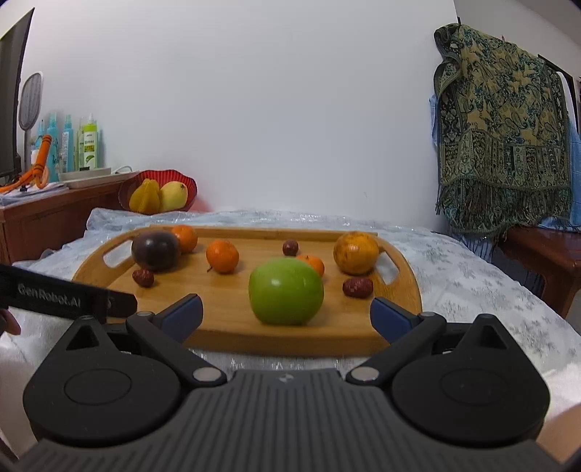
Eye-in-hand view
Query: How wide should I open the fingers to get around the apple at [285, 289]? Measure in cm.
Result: The estimated width of the apple at [285, 289] is 5.5 centimeters.
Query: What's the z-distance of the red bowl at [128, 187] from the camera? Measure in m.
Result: The red bowl at [128, 187] sits 0.626 meters from the camera.
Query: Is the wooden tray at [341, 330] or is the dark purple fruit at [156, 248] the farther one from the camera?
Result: Of the wooden tray at [341, 330] and the dark purple fruit at [156, 248], the more distant from the viewpoint is the dark purple fruit.
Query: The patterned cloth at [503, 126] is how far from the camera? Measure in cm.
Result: The patterned cloth at [503, 126] lies at roughly 54.9 centimeters from the camera.
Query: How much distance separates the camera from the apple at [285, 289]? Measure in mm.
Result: The camera is separated from the apple at [285, 289] by 185 millimeters.
